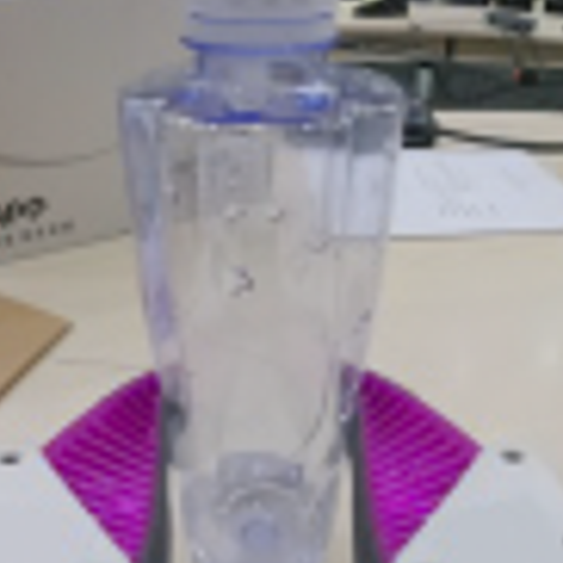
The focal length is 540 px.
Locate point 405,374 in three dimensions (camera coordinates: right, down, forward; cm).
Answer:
(7.6, 6.0, 32.9)

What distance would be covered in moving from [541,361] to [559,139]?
498 millimetres

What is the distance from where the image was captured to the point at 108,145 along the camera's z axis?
0.41m

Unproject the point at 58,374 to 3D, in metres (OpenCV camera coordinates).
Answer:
(-0.138, 0.064, 0.318)

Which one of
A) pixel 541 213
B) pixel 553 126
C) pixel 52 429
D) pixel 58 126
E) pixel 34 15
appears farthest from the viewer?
pixel 553 126

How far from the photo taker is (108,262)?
1.403ft

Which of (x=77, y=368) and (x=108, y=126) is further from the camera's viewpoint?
(x=108, y=126)

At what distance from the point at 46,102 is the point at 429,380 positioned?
332 millimetres

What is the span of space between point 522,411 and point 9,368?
312mm

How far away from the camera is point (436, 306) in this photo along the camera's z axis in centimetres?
38.6

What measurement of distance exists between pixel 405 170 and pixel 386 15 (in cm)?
147.8

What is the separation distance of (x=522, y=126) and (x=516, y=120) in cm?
3.5

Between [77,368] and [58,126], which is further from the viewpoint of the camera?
[58,126]

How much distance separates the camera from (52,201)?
409 millimetres

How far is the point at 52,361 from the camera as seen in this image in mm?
326

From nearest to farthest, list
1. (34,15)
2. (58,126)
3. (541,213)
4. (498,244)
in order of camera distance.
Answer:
1. (34,15)
2. (58,126)
3. (498,244)
4. (541,213)

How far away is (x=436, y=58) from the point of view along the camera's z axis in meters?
1.70

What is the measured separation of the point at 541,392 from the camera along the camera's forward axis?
0.31 meters

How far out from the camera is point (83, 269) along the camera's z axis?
1.376 ft

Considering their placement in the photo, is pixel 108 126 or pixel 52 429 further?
pixel 108 126

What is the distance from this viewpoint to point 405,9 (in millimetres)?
1788

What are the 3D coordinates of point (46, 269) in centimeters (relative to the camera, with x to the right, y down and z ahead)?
(-19.1, -0.4, 41.6)

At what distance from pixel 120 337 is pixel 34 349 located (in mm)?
60
